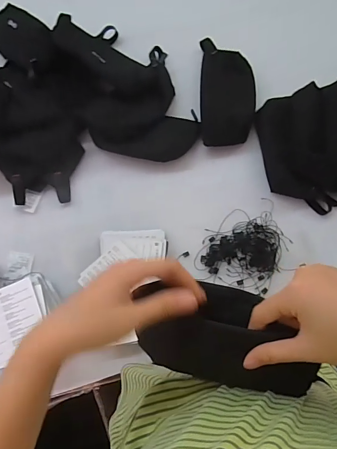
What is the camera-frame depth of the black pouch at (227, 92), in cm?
63.6
